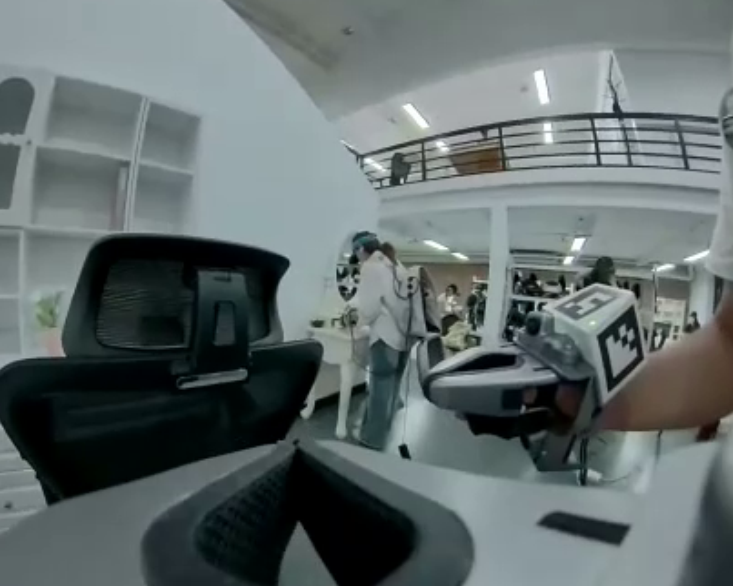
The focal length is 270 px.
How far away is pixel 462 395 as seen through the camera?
0.685 feet

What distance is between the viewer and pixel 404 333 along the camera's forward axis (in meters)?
1.724

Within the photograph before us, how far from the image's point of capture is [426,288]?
5.535 ft

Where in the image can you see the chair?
[166,375]

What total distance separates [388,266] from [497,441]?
5.594ft

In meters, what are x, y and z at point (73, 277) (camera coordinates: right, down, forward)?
(-1.188, -0.072, 0.721)

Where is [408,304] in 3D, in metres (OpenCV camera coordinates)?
(0.251, 0.070, 1.682)

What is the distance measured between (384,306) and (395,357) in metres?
0.357

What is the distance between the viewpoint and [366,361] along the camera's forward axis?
1870mm

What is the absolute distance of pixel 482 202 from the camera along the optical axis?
159.71 inches

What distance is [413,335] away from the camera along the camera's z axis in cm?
172.0

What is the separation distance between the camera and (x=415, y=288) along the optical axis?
1653 millimetres

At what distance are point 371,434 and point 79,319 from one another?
191.4 centimetres

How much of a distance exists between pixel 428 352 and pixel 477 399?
1.508 metres

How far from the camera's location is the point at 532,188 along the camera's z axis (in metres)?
3.679
